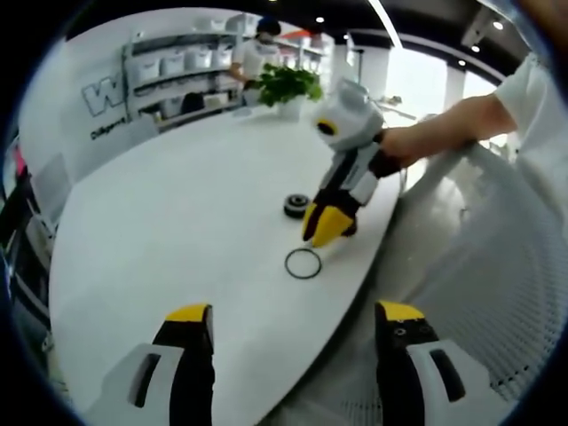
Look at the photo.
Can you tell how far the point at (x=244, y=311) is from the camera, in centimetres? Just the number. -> 17.5
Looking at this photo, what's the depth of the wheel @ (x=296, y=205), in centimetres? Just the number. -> 27.9
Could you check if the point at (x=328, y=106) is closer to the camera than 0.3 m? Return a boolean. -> true
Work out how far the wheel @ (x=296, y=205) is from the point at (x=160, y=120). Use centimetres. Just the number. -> 219.7
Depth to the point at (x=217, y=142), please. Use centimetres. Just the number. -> 58.7
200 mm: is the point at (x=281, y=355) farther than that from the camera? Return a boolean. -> false
